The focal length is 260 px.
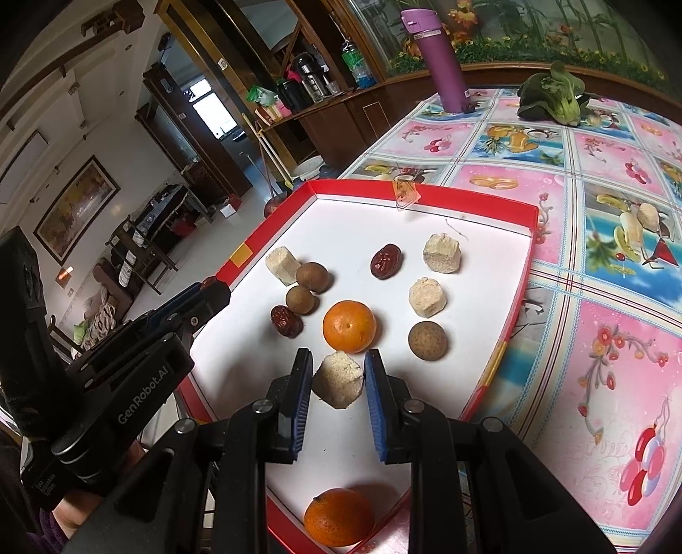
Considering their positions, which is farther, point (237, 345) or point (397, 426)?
point (237, 345)

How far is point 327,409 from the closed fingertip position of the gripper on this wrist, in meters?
0.043

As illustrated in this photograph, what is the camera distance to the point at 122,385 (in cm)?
6.5

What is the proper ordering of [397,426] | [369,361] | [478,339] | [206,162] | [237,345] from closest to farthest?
[397,426] < [369,361] < [478,339] < [237,345] < [206,162]

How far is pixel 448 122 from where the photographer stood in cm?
34.9

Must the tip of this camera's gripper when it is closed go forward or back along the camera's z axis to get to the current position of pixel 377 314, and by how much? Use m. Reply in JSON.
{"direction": "forward", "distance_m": 0.048}

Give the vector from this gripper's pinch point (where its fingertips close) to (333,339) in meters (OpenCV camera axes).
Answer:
(-0.004, -0.006, 0.024)

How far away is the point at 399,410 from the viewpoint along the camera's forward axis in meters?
0.078

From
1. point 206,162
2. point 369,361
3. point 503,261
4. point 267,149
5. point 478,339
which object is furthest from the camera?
point 206,162

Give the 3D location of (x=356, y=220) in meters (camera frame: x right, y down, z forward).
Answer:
(0.018, -0.067, 0.256)

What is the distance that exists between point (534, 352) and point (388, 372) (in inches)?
3.50

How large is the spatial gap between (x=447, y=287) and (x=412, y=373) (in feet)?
0.210

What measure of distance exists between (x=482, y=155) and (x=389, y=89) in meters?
1.207

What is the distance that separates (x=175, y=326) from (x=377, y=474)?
0.128 m

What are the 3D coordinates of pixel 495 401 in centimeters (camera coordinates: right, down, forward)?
(8.4, 6.1, 11.2)

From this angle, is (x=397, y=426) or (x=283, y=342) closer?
(x=397, y=426)

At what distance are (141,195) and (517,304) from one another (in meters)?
5.076

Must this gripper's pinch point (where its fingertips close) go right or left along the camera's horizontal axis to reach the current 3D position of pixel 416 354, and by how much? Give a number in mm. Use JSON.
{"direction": "right", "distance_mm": 43}

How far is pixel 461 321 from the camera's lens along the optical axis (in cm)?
14.7

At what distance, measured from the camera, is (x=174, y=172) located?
3.746 metres

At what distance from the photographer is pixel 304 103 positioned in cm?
134.1

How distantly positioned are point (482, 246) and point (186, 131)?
3.729 meters

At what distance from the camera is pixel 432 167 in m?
0.278

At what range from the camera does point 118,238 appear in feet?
7.143

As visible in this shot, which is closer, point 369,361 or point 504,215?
point 369,361

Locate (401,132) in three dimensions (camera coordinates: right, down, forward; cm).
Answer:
(10.5, -25.6, 36.8)

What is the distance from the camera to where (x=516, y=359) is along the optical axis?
0.120 m
